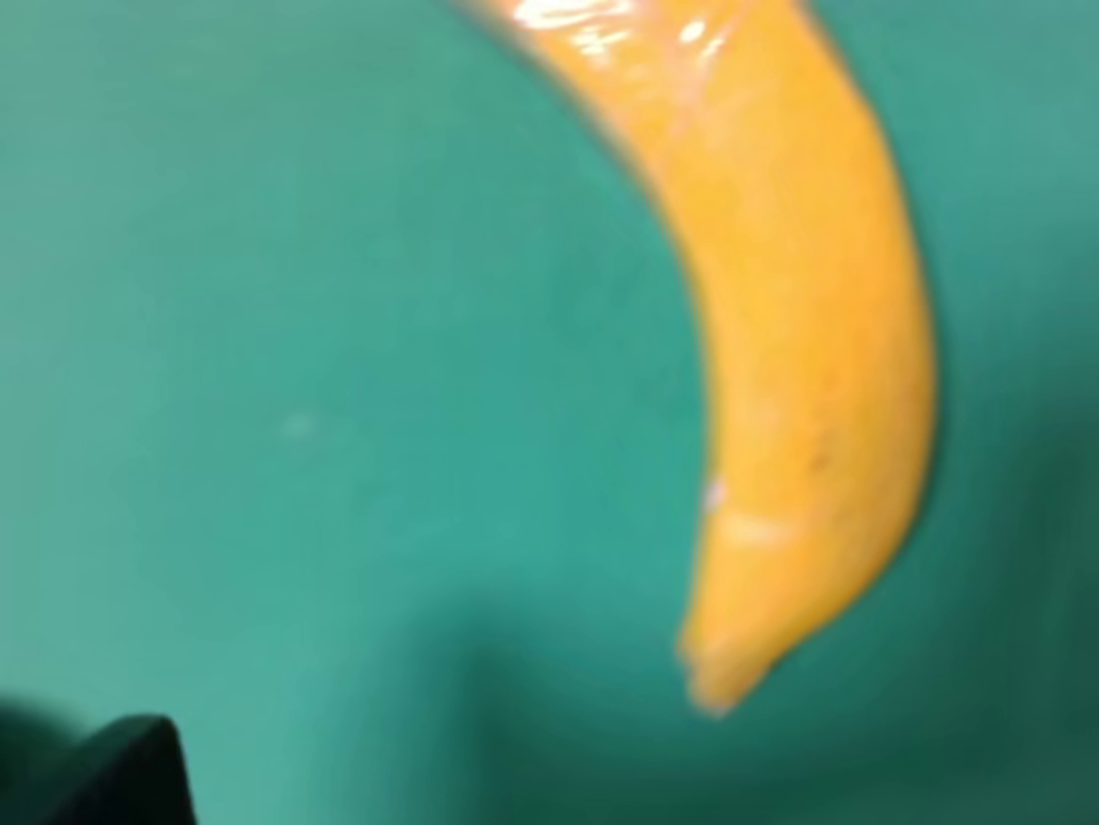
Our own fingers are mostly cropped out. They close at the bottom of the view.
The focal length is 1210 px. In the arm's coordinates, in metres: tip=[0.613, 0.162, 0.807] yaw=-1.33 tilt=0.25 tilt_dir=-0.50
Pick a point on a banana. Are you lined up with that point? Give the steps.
Banana: at (728, 105)
Going straight down, the gripper lands at: (596, 588)
Gap right in the picture ≈ 0.015 m
Gap up in the picture ≈ 0.070 m
Picture right, in the arm's axes = (cos(yaw), sin(yaw)) = (cos(-1.33), sin(-1.33)) = (0.238, -0.971)
Picture up, in the arm's axes = (-sin(yaw), cos(yaw)) = (0.971, 0.238)
Move = gap right × picture right + gap up × picture up = 0.015 × (0.238, -0.971) + 0.070 × (0.971, 0.238) = (0.072, 0.002) m
Goal = tip + move = (0.613, 0.162) + (0.072, 0.002) = (0.685, 0.164) m
Length of the move = √(0.072² + 0.002²) = 0.072 m
Lined up (within 0.02 m)? 0.072 ≥ 0.02, so no
